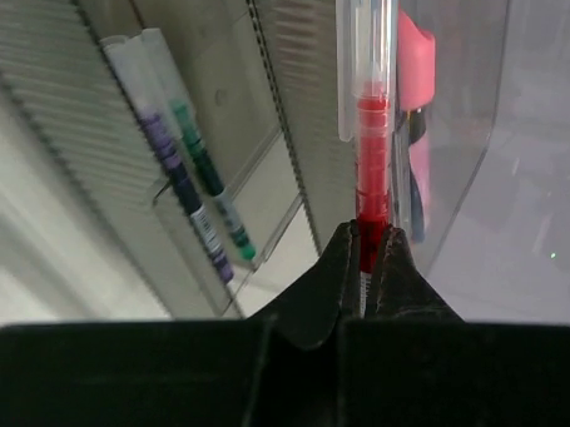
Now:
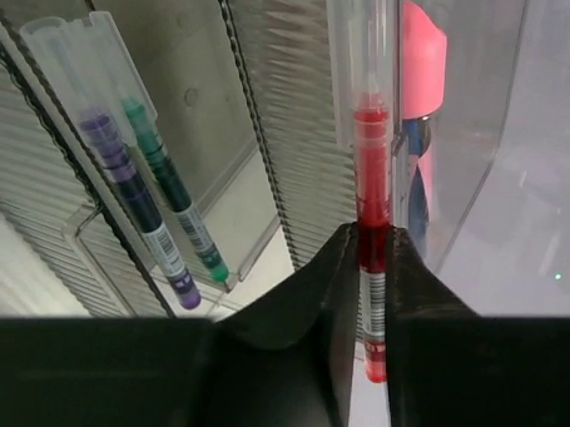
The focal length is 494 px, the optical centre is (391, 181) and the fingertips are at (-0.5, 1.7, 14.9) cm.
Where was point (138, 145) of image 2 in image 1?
[182, 138]
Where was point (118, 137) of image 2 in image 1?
[167, 131]
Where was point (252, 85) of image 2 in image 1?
[274, 74]
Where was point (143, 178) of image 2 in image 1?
[186, 167]
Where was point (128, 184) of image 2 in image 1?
[175, 172]
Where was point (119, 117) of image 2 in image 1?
[168, 114]
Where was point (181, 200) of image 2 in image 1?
[215, 186]
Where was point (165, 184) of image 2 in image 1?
[203, 172]
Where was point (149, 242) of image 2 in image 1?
[192, 221]
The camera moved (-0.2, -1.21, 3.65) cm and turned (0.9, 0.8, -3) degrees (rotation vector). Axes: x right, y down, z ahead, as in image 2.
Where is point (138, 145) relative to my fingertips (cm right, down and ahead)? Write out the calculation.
In image 1: (182, 138)
Lens distortion: small
Without the rotation = (182, 138) rotated by (-0.9, -0.8, 3) degrees = (176, 134)
Parallax in x = 176 - 138 = 38 px
Pixels from centre = 176 - 391 = -215 px
Depth = (focal length * move right - pixels from centre * move ahead) / parallax = (494 * (-0.2) - (-215) * 3.65) / 38 = (-98.8 - (-784.75)) / 38 = 685.95 / 38 = 18.1 cm
Right of the camera = (x - centre x) * depth / focal length = (138 - 391) * 18.1 / 494 = -9.3 cm
Down from the camera = (y - centre y) * depth / focal length = (145 - 181) * 18.1 / 494 = -1.3 cm
Offset = (right, down, depth) - fingertips = (-9.3, -1.3, 18.1) - (-0.5, 1.7, 14.9) = (-8.8, -3.0, 3.2) cm
Would the fingertips close on that exact spot? no
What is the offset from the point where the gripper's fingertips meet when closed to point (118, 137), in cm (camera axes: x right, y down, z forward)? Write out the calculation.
In image 1: (167, 131)
Lens distortion: small
Without the rotation = (167, 131) rotated by (-0.9, -0.8, 3) degrees = (162, 127)
Parallax in x = 162 - 118 = 44 px
Pixels from centre = 162 - 391 = -229 px
Depth = (focal length * move right - pixels from centre * move ahead) / parallax = (494 * (-0.2) - (-229) * 3.65) / 44 = (-98.8 - (-835.85)) / 44 = 737.05 / 44 = 16.8 cm
Right of the camera = (x - centre x) * depth / focal length = (118 - 391) * 16.8 / 494 = -9.3 cm
Down from the camera = (y - centre y) * depth / focal length = (137 - 181) * 16.8 / 494 = -1.5 cm
Offset = (right, down, depth) - fingertips = (-9.3, -1.5, 16.8) - (-0.5, 1.7, 14.9) = (-8.8, -3.2, 1.9) cm
Would the fingertips close on that exact spot? no
